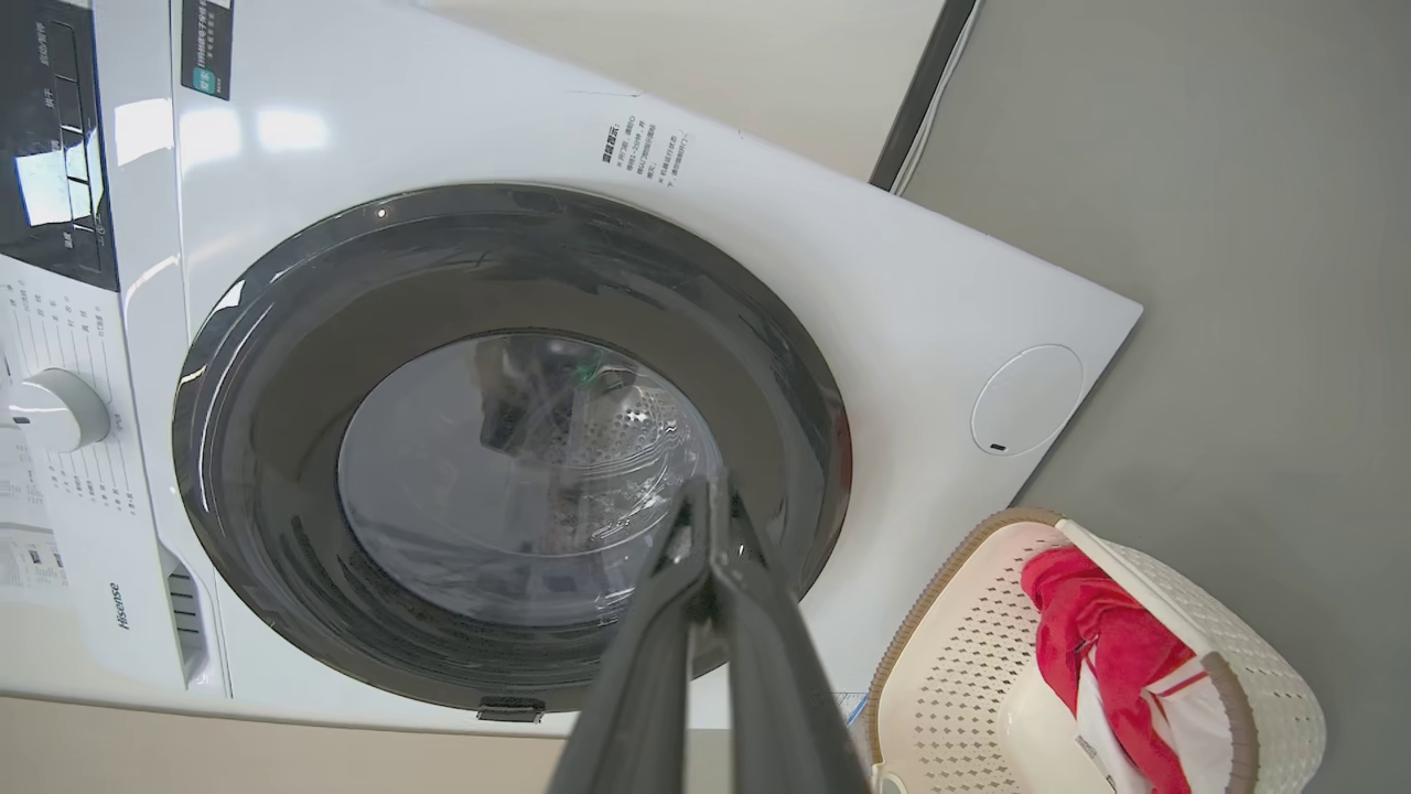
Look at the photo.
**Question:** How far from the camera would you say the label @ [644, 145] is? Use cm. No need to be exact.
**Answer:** 31

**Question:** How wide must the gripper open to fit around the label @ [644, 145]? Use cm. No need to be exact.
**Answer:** 3

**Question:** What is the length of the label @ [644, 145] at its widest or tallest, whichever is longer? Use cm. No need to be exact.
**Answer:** 5

